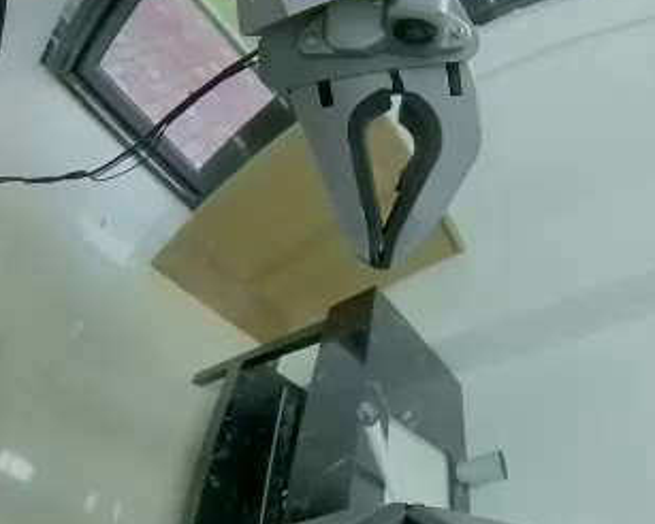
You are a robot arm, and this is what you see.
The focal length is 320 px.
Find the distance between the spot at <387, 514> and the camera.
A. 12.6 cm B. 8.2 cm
B
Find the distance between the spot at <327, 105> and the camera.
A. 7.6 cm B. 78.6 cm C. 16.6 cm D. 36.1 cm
C
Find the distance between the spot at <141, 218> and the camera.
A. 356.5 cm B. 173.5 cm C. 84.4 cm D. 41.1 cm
B
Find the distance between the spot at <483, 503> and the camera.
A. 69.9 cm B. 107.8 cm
A
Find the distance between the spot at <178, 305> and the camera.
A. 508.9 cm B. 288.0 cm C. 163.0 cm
C
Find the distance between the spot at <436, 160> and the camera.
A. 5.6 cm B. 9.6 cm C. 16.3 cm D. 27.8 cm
C
